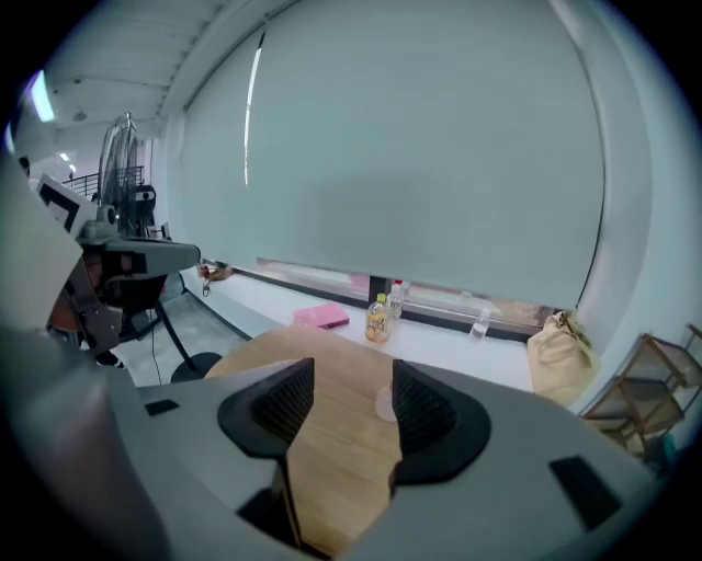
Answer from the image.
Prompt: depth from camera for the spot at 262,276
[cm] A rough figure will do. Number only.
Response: 118

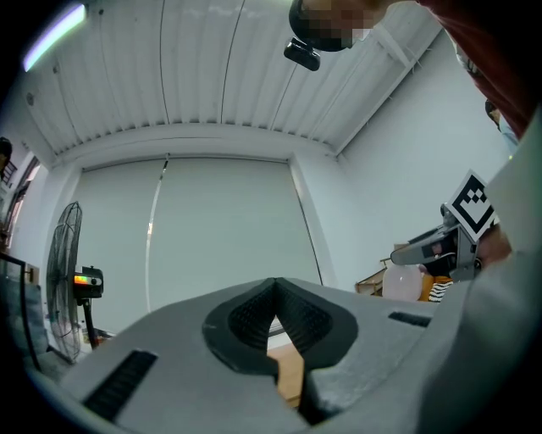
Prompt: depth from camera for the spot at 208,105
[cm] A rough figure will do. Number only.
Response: 123

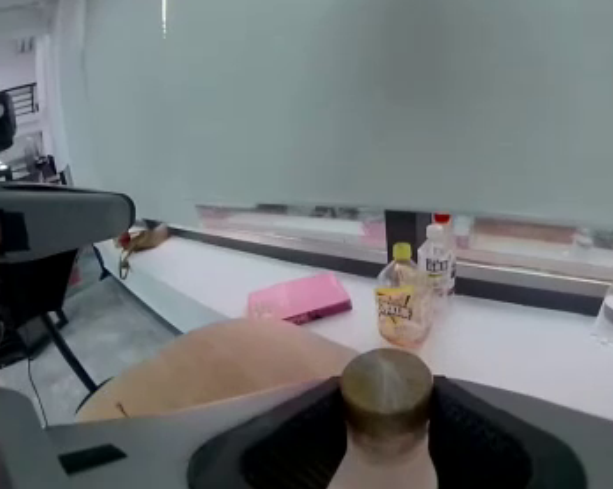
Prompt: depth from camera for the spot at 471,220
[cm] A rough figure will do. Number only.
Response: 65

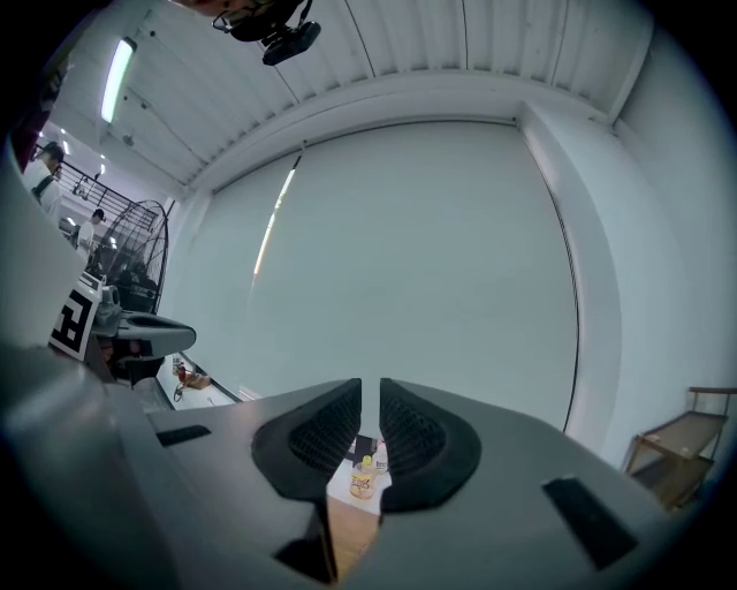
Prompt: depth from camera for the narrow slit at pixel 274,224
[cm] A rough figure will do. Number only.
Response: 109

